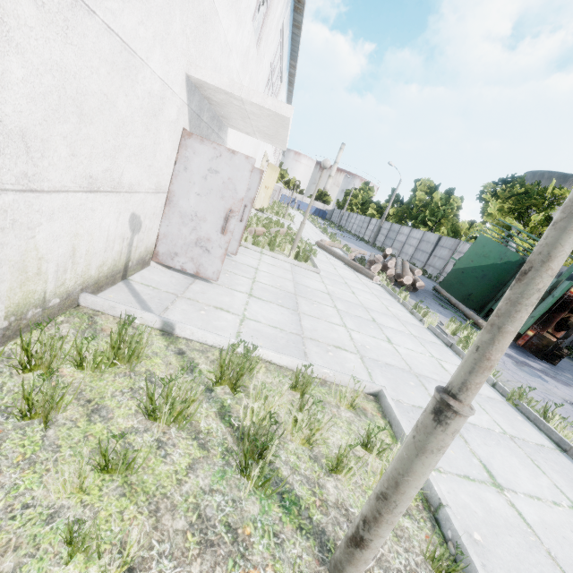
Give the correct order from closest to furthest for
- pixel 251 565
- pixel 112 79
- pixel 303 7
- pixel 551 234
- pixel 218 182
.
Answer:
1. pixel 551 234
2. pixel 251 565
3. pixel 112 79
4. pixel 218 182
5. pixel 303 7

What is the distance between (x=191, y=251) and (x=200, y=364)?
2514 mm

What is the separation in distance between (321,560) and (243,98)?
4.82 metres

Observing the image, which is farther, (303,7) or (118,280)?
(303,7)

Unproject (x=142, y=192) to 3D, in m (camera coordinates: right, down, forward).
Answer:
(-1.91, -1.24, 3.80)

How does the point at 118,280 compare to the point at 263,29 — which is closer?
the point at 118,280

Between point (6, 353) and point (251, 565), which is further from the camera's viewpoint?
point (6, 353)

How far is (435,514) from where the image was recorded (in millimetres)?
2307

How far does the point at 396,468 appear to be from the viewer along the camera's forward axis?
1.46m

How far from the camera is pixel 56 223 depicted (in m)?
2.46

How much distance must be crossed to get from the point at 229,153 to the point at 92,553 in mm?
4589

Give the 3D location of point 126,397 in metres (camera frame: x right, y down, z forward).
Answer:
(-1.29, 0.89, 2.32)

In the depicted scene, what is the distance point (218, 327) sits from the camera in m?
3.88

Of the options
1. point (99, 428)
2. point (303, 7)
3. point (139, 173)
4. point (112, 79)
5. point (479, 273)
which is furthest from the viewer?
point (479, 273)

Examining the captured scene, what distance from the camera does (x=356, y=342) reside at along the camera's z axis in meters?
5.16

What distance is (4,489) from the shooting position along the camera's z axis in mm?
1510

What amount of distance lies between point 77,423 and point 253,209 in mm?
23108

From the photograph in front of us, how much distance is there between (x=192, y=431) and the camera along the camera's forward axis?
7.34ft

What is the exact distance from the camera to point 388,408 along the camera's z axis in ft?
11.0

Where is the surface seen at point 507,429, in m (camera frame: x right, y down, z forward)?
(3.21, 2.08, 4.17)

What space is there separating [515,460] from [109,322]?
16.5 feet

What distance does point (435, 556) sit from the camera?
6.63 ft

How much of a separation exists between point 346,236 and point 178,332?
35.9 m
